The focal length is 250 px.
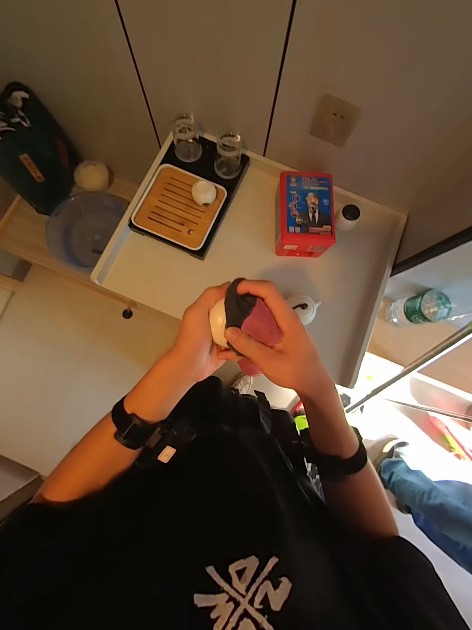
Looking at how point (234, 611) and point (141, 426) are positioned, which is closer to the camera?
point (234, 611)

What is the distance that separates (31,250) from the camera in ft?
3.577

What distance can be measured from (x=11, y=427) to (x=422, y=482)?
2.300 metres

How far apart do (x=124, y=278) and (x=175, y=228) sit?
196 millimetres

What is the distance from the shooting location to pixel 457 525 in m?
0.905

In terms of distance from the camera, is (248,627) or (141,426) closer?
(248,627)

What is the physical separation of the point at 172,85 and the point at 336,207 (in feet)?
1.895

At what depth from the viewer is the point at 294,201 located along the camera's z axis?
0.628 metres

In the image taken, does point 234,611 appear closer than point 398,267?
Yes

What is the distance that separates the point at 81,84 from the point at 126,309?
0.982 metres

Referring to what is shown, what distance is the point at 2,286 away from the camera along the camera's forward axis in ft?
4.517

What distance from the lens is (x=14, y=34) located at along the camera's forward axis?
2.663 feet

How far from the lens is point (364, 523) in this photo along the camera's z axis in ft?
1.000

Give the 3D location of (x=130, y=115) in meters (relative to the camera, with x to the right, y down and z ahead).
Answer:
(-0.453, -0.856, 1.082)

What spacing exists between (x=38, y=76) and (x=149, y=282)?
0.894 meters

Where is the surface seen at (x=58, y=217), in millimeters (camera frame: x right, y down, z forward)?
(-666, -365, 948)

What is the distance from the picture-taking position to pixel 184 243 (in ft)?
2.184

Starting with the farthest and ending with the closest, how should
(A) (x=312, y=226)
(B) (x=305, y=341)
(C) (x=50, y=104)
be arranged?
(C) (x=50, y=104) > (A) (x=312, y=226) > (B) (x=305, y=341)

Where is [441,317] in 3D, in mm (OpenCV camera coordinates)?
(574, 7, 704)

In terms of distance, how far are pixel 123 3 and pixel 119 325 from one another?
1234mm

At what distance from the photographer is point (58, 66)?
90.4 cm

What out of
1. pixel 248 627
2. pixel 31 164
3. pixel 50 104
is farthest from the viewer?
pixel 50 104

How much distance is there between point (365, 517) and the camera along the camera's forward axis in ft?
1.003
